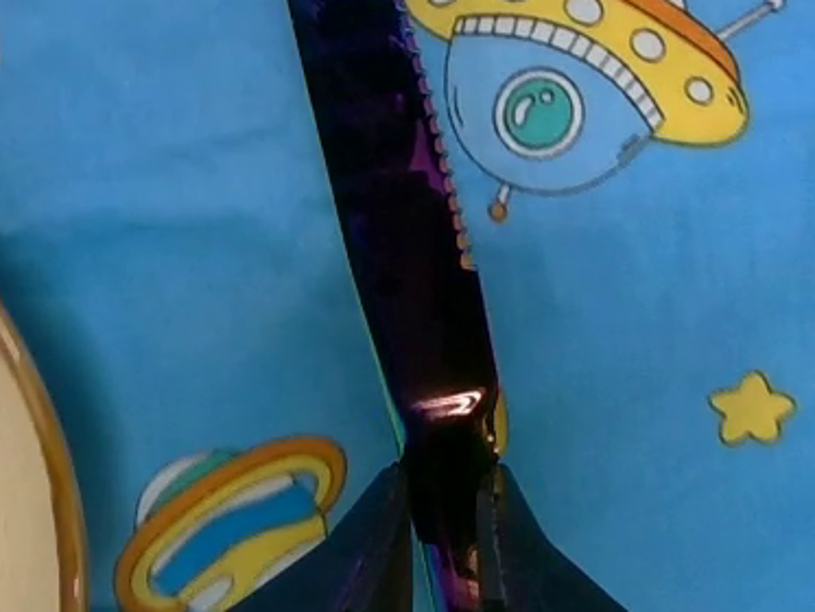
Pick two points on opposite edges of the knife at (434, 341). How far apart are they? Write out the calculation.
Actual size ≈ 1.8 cm
Edges: (376, 355), (487, 329)
Size in the image = √((487 - 376)² + (355 - 329)²) = 114 px
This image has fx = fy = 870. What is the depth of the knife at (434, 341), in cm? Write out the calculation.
Distance from the camera = focal length · actual size / size in the image = 870 · 1.8 / 114 = 13.7 cm
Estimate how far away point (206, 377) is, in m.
0.157
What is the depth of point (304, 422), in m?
0.158
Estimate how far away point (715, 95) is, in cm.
13.6
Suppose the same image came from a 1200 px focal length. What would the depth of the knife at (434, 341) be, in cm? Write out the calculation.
Distance from the camera = focal length · actual size / size in the image = 1200 · 1.8 / 114 = 18.9 cm
